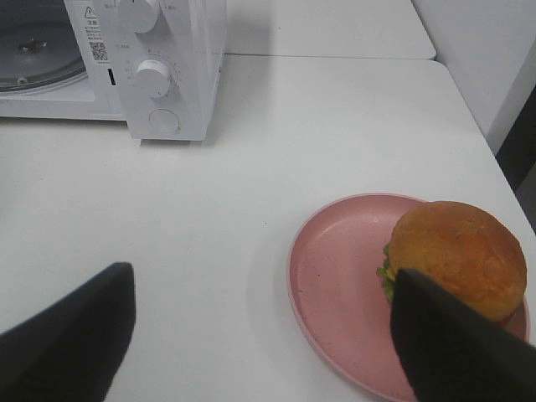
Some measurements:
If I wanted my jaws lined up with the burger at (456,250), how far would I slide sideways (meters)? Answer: right by 0.133 meters
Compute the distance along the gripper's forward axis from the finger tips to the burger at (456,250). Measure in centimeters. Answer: 15.2 centimeters
